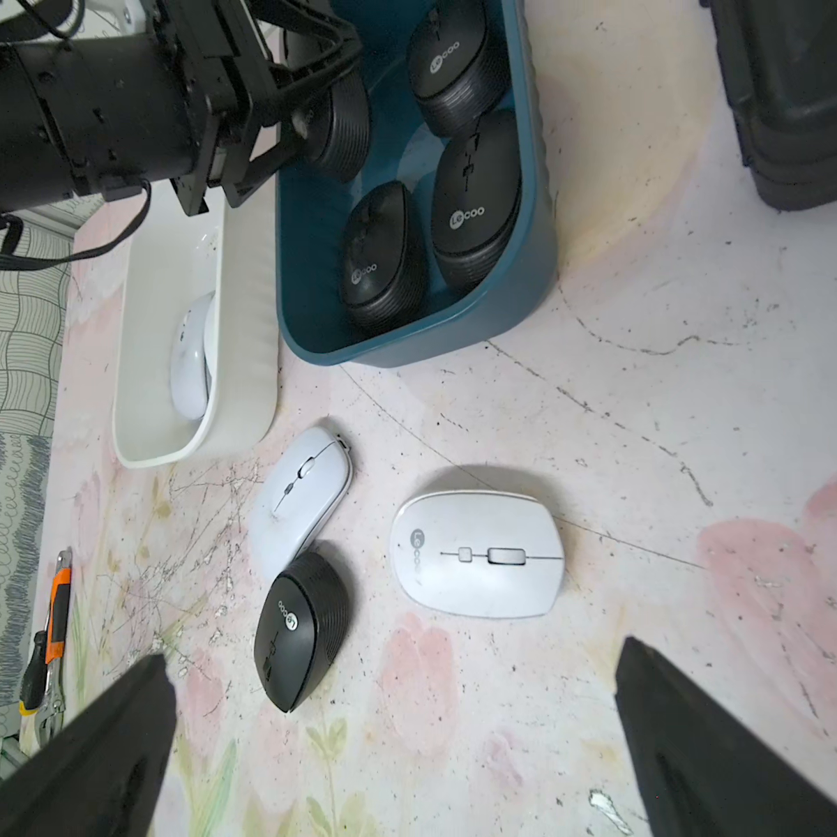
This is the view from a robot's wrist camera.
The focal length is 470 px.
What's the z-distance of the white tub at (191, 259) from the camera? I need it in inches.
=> About 19.1 inches.
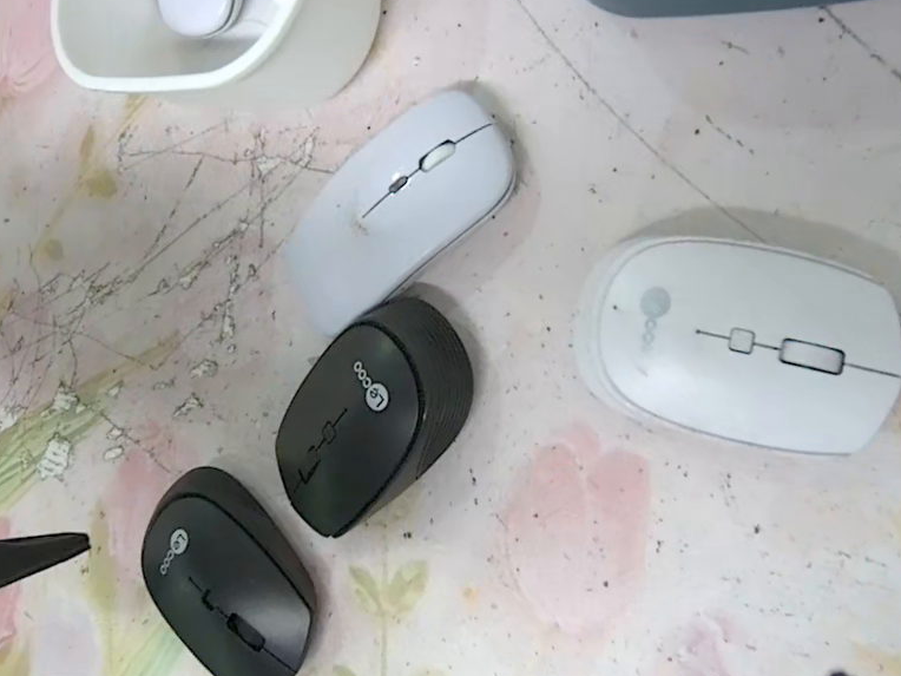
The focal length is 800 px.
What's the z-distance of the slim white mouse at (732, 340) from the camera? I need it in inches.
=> About 9.3 inches.
